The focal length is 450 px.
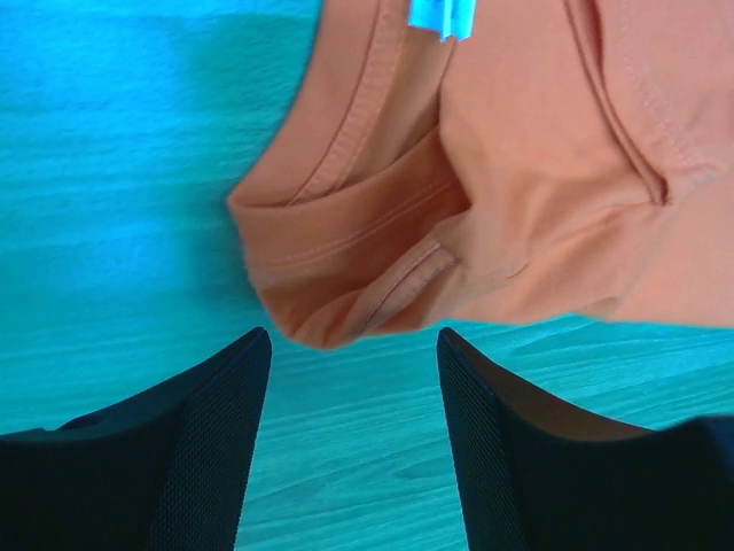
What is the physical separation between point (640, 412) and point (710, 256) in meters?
0.10

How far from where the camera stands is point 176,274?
165 mm

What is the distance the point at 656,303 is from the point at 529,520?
21.5 cm

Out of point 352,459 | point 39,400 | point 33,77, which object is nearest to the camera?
point 33,77

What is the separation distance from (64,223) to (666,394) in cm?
32.7

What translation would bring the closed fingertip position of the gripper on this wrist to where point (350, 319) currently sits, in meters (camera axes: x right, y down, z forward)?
(-0.001, -0.005, 0.012)

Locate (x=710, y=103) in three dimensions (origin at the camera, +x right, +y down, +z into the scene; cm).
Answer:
(14.7, -7.6, 19.1)

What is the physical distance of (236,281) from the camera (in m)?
0.17

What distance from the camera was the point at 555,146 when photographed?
7.05 inches

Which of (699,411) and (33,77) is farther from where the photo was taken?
(699,411)

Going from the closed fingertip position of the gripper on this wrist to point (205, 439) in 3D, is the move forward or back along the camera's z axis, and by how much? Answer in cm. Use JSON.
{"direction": "back", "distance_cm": 5.8}

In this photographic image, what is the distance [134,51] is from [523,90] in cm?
13.3

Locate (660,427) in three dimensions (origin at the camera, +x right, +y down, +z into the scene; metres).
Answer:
(0.189, 0.095, 0.289)

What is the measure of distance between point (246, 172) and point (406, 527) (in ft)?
0.73

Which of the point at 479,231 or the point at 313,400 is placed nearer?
the point at 479,231

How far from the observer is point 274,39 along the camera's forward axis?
0.14 m

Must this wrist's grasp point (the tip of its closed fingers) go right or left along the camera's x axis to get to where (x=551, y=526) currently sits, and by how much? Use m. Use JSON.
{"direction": "right", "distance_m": 0.031}

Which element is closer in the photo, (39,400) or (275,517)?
(39,400)

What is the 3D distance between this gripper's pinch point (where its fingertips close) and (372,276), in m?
0.03

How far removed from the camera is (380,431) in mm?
225

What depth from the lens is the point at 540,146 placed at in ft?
0.58

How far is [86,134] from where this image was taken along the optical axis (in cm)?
14.0

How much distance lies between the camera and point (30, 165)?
13.9cm

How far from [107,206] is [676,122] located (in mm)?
227

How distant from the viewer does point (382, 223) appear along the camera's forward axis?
0.17 metres

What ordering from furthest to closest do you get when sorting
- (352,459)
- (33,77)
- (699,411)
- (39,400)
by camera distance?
(699,411) → (352,459) → (39,400) → (33,77)

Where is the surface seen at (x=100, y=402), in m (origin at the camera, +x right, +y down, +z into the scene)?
(-0.108, 0.049, 0.178)
